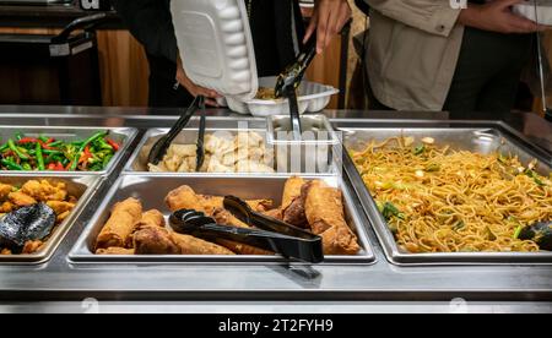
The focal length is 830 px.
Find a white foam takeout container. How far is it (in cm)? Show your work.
Pixel: (281, 107)
Edges: (228, 107), (337, 92)
Span in pixels = sqrt((337 - 228)**2 + (107 - 92)**2) = 110 px
Physical span ~ 16.4 cm
Depth = focal length * physical span / span in pixels = 830 * 16.4 / 110 = 123.7 cm
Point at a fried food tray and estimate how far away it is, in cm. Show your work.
Pixel: (214, 187)
Edges: (96, 214), (363, 217)
Span in pixels = sqrt((363 - 96)**2 + (217 - 214)**2) = 267 px
Physical span ~ 32.8 cm
Depth = focal length * physical span / span in pixels = 830 * 32.8 / 267 = 102.0 cm
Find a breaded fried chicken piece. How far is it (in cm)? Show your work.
Pixel: (46, 190)
Edges: (21, 187), (66, 192)
Span in pixels = sqrt((66 - 21)**2 + (192 - 187)**2) = 45 px
Physical span ~ 5.4 cm
Depth = focal length * physical span / span in pixels = 830 * 5.4 / 45 = 99.6 cm
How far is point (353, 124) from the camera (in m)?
1.213
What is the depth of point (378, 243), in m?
0.854
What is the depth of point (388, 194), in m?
1.019
